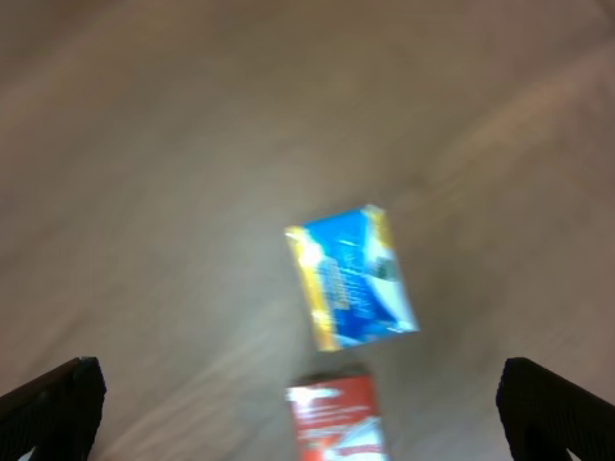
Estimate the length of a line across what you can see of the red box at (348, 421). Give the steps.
Real span ~ 7.0 cm
Edges: (296, 432), (379, 415)
Apparent span = sqrt((379 - 296)**2 + (432 - 415)**2) = 85 px
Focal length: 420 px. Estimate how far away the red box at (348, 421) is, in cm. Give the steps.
Depth = focal length * real span / apparent span = 420 * 7.0 / 85 = 34.6 cm
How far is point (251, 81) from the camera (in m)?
0.41
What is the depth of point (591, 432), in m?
0.06
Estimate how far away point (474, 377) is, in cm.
36.9
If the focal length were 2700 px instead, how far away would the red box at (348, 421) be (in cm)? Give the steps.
Depth = focal length * real span / apparent span = 2700 * 7.0 / 85 = 222.4 cm
